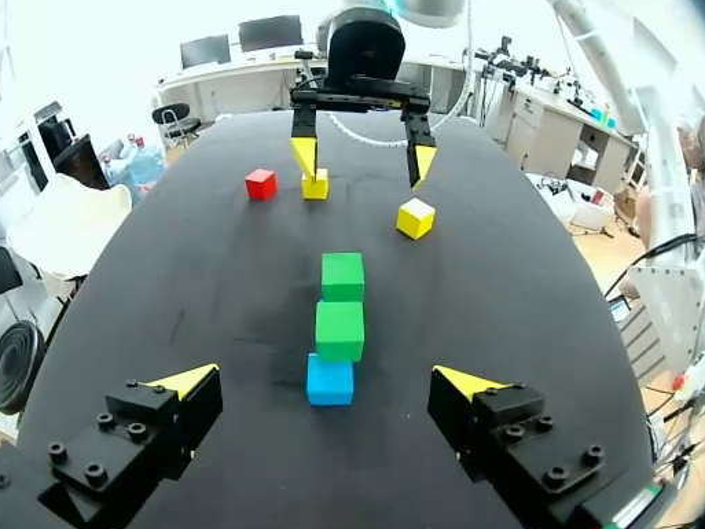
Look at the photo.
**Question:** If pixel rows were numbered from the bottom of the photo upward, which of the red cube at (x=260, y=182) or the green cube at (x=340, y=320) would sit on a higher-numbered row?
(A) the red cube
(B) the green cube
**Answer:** (A)

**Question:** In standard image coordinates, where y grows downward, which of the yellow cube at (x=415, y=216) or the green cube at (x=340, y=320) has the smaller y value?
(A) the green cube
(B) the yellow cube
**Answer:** (B)

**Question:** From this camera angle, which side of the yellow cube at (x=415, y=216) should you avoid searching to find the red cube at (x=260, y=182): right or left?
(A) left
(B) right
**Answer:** (B)

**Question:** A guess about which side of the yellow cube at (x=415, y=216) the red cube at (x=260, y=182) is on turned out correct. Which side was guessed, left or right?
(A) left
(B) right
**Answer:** (A)

